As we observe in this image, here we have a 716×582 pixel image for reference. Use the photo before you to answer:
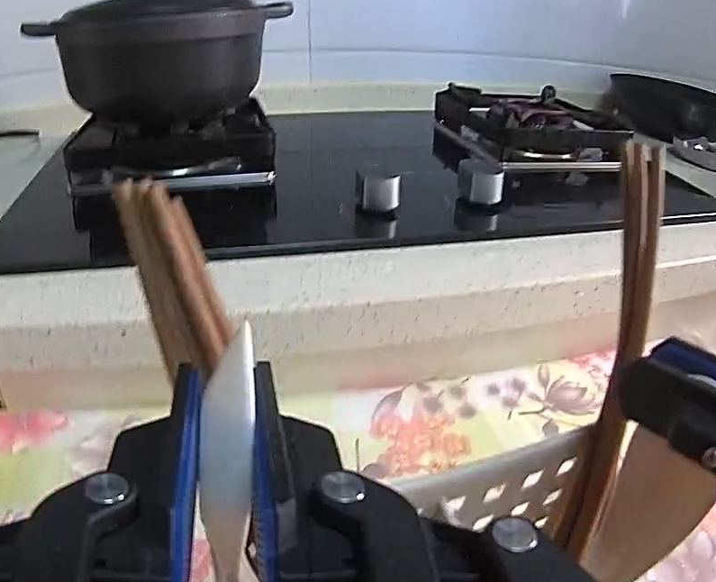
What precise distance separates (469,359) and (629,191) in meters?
0.283

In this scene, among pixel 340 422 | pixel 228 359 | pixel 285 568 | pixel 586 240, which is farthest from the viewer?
pixel 586 240

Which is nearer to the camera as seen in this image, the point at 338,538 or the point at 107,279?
the point at 338,538

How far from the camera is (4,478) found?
1.021ft

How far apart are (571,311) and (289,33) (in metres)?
0.642

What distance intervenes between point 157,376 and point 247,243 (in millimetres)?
124

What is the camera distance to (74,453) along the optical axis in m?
0.345

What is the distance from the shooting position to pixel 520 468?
18.9cm

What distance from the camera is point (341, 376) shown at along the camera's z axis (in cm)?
42.0

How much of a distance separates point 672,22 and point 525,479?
121.8 centimetres

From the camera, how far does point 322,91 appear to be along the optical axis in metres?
0.865

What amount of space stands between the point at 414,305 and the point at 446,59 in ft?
2.239

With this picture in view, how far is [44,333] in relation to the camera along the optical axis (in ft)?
1.049

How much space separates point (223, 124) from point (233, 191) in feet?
0.257

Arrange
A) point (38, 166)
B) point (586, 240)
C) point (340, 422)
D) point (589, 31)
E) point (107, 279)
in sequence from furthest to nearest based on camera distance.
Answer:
1. point (589, 31)
2. point (38, 166)
3. point (586, 240)
4. point (340, 422)
5. point (107, 279)

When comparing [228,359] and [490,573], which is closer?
[490,573]

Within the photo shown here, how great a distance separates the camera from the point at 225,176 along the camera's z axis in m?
0.529

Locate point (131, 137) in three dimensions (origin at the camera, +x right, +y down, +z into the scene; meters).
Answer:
(-0.222, -0.153, 0.505)

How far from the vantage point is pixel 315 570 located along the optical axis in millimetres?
72

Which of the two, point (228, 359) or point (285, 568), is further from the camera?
point (228, 359)

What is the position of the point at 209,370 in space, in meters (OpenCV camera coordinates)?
(-0.037, 0.021, 0.137)

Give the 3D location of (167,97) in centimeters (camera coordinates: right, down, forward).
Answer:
(-17.9, -18.6, 48.8)

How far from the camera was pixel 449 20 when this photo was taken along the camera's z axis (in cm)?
87.8
